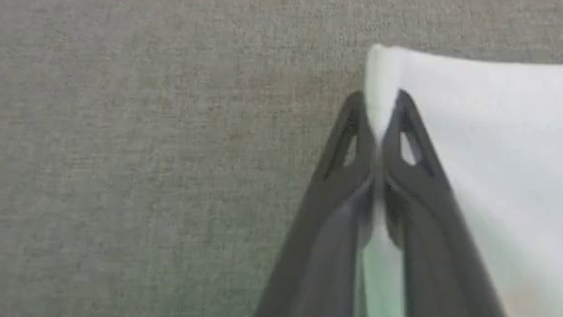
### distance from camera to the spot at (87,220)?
14.9 cm

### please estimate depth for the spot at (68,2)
17.4 cm

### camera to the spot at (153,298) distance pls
14.1 cm

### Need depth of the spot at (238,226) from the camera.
13.9 cm

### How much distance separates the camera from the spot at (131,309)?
14.1 cm

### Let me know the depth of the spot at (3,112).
16.5 cm

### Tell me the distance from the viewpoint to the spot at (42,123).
16.0 cm

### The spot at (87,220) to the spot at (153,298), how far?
3.0 cm

